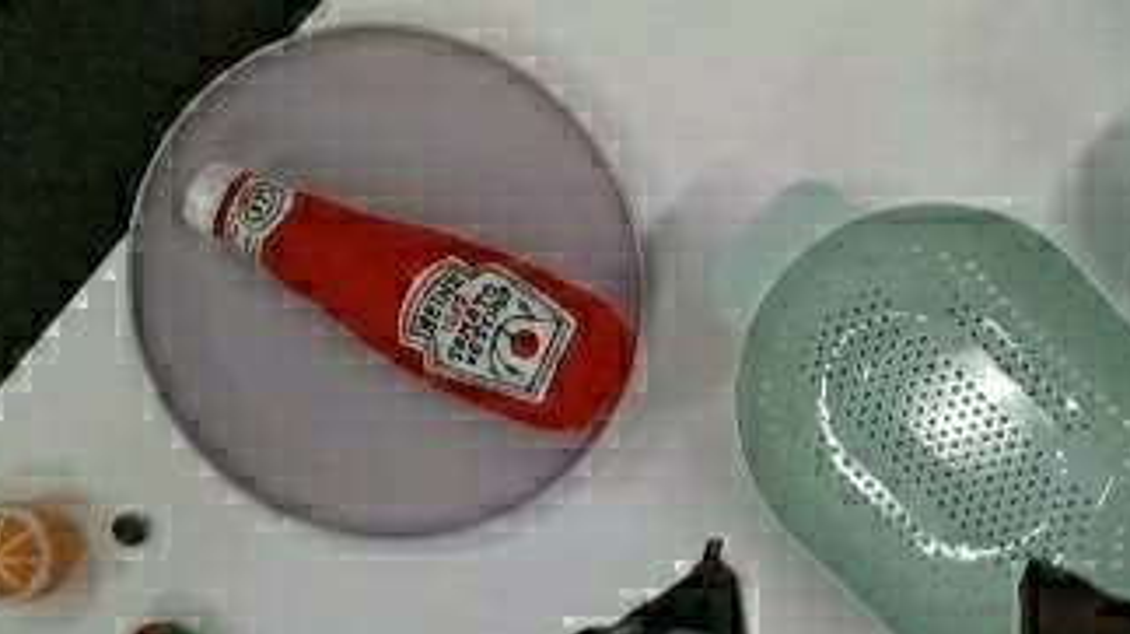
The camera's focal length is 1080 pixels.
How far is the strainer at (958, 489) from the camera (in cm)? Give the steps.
Physical size ~ 17.2 cm
Edges: (856, 592), (1125, 323)
Apparent size = sqrt((1125 - 856)**2 + (592 - 323)**2) = 380 px
Distance = focal length * physical size / apparent size = 1080 * 17.2 / 380 = 48.9 cm
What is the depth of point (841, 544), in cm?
50.5
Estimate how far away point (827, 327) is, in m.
0.509
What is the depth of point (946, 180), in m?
0.562
